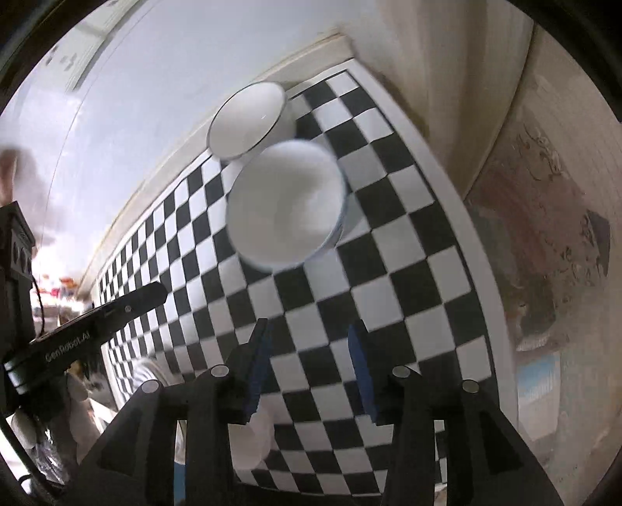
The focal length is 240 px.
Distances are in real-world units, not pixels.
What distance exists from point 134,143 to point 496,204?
3.177 ft

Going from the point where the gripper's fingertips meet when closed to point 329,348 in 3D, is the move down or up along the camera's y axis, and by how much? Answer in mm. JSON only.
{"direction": "down", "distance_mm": 48}

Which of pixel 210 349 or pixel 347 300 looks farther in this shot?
pixel 210 349

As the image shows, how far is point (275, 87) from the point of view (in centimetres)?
22.8

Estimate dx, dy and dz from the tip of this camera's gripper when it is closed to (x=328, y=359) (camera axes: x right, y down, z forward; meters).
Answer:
(0.016, 0.060, 0.101)

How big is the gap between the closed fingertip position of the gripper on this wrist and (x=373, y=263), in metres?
0.113

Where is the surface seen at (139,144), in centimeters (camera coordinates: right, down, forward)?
(-27.1, -18.7, 26.8)

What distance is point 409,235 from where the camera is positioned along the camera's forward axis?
0.207 metres

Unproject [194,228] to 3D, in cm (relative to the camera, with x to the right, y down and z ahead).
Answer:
(-17.7, -5.4, 32.6)

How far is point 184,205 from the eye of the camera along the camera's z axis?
0.342m

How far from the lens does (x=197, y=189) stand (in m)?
0.332

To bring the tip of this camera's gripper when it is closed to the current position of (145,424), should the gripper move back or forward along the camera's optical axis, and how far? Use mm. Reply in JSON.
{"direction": "back", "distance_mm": 82}

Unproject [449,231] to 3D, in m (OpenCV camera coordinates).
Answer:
(0.126, -0.030, 0.192)

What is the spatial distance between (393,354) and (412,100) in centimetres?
30.6

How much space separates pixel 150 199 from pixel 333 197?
37.9 cm

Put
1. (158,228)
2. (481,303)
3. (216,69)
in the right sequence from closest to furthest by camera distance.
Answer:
(481,303)
(216,69)
(158,228)

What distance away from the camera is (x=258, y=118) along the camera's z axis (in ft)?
0.899

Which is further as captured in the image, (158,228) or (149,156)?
(158,228)

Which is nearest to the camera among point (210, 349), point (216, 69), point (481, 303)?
point (481, 303)

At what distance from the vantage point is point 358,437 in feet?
0.686

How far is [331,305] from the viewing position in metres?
0.234

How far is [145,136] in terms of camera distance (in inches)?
10.28

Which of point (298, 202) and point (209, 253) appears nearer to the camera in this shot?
point (298, 202)

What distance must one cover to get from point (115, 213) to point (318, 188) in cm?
45.3

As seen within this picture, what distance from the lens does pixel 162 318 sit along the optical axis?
35.0 centimetres

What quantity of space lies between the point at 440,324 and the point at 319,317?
0.118 metres

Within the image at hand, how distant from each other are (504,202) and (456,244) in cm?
69.2
